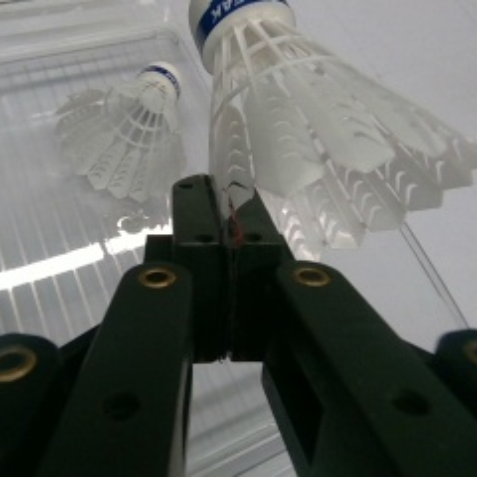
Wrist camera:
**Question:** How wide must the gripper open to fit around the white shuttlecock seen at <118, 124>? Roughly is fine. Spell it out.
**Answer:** six centimetres

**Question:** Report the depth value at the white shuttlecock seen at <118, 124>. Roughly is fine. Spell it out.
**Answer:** twenty-three centimetres

